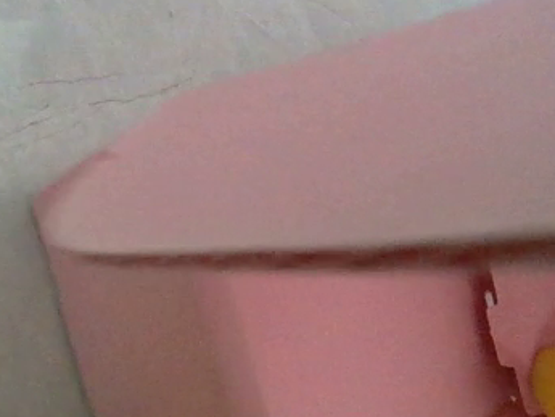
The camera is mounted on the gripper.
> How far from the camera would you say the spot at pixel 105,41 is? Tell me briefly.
12 centimeters from the camera.
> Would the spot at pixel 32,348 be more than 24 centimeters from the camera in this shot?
No.
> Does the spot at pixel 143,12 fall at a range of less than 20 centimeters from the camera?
Yes.
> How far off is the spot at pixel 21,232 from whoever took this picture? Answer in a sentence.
Its depth is about 10 centimeters.
